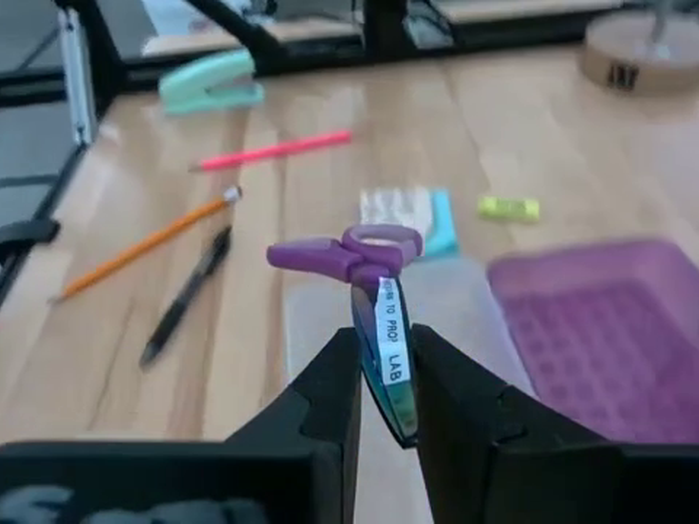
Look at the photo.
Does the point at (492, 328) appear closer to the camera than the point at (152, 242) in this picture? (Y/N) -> Y
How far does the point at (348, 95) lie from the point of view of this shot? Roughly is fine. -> Its depth is about 558 millimeters.
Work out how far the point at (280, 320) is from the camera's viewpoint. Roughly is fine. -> Approximately 339 millimeters.
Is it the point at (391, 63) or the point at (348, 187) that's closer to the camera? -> I'd say the point at (348, 187).
